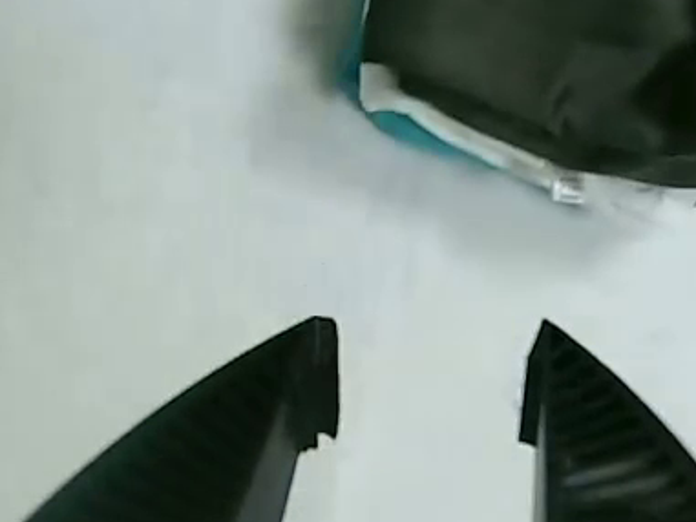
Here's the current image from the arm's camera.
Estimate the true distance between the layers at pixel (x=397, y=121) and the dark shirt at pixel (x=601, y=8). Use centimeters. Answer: 8.9 cm
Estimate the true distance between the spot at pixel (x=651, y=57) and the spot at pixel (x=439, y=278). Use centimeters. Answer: 11.9 cm
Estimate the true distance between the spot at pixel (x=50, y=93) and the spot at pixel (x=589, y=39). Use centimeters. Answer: 20.7 cm
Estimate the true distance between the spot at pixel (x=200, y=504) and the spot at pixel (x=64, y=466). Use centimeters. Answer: 23.2 cm
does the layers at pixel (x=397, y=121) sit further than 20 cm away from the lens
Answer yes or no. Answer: yes
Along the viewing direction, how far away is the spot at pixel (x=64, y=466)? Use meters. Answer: 0.304 m
